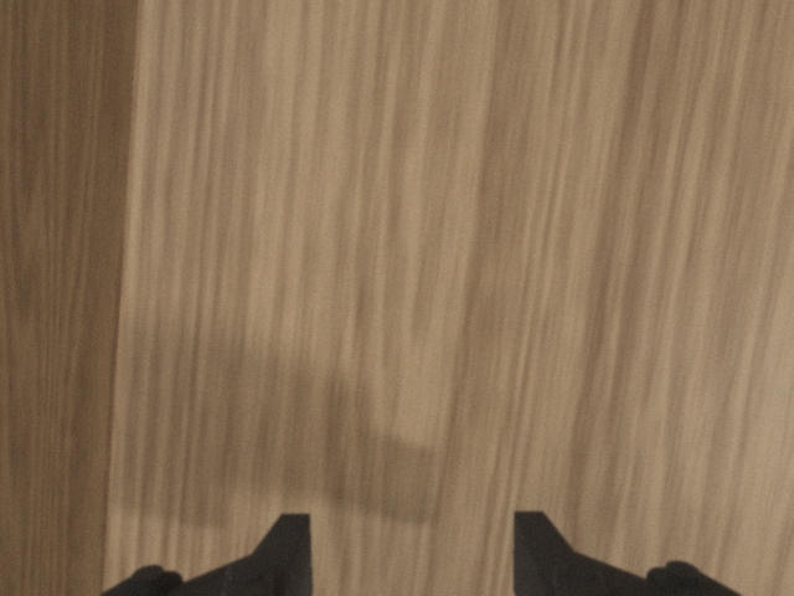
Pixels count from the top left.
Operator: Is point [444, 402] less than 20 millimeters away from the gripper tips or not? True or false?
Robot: False.
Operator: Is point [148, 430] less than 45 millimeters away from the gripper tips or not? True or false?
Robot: False.
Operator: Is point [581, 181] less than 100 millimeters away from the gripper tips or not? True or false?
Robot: True.
